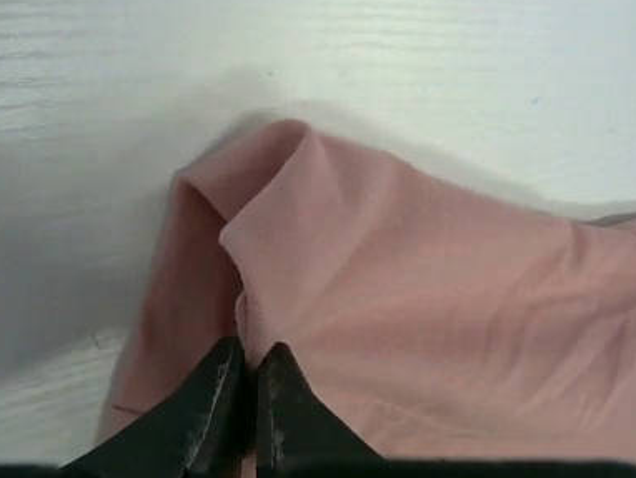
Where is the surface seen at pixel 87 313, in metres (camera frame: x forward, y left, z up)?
(0.154, 0.056, -0.018)

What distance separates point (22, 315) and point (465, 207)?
0.427 feet

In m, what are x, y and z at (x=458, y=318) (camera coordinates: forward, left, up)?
(0.220, -0.047, -0.027)

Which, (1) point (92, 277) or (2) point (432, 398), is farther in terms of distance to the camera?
(2) point (432, 398)

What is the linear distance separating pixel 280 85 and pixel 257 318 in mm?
60

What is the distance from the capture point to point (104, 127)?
14.6 centimetres

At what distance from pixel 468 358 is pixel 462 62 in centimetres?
9.8

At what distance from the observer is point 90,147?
0.477ft

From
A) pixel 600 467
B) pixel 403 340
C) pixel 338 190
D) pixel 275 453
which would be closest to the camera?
pixel 600 467

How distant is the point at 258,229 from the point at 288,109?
0.111ft

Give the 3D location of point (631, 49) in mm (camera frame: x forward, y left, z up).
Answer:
(242, -112, 67)

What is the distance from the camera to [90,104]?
0.471 feet

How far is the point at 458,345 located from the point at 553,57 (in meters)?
0.100

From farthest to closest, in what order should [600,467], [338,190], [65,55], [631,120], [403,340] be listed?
[631,120], [403,340], [338,190], [65,55], [600,467]

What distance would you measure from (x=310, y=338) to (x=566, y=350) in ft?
0.416

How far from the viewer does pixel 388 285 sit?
0.192 m

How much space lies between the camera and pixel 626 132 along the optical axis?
0.829 ft

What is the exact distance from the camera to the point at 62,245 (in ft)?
0.483

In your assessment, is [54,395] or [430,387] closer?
[54,395]

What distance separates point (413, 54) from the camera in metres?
0.189

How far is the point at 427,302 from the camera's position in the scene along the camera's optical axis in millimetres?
208

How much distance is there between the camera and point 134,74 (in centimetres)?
14.7

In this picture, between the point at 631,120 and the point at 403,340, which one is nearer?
the point at 403,340
